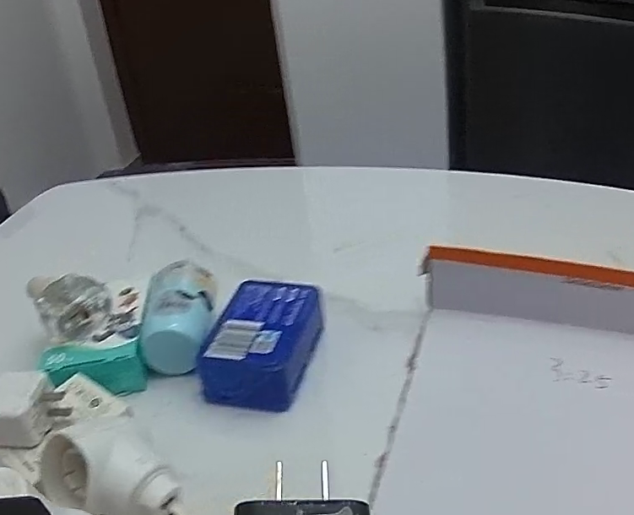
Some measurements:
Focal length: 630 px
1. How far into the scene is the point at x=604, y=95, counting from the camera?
1215 millimeters
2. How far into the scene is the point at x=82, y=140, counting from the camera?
2460 millimeters
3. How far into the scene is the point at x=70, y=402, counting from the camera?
355 millimeters
